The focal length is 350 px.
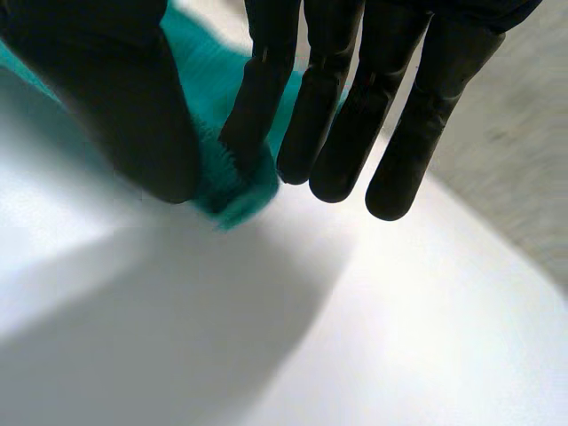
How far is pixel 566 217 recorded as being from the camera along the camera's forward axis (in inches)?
19.63

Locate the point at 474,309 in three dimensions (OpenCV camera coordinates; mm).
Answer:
(163, 84, 292)

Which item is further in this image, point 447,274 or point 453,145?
point 453,145

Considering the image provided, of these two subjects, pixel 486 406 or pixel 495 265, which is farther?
pixel 495 265

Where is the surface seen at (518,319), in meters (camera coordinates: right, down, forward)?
(0.230, 0.106, 0.335)

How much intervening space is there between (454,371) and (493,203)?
402 mm

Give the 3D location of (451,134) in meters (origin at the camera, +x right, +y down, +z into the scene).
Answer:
(0.263, -0.117, 0.536)

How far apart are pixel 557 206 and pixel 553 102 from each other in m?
0.147

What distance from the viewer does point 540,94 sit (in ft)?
1.549

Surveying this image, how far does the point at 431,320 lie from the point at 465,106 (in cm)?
39.8

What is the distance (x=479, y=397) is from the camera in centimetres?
21.7

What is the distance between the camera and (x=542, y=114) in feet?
1.567

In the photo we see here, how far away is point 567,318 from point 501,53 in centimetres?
35.9

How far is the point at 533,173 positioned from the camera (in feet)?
1.647

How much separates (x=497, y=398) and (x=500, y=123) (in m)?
0.412

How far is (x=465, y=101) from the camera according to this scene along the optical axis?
1.690 feet

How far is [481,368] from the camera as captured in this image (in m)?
0.236

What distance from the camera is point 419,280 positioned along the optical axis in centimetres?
27.0

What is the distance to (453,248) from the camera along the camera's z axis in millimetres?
367

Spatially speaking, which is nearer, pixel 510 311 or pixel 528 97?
pixel 510 311

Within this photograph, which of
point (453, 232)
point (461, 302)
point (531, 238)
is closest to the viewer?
point (461, 302)

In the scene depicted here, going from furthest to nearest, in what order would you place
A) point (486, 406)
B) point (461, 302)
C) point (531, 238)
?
point (531, 238)
point (461, 302)
point (486, 406)

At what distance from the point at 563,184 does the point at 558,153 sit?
0.045 meters
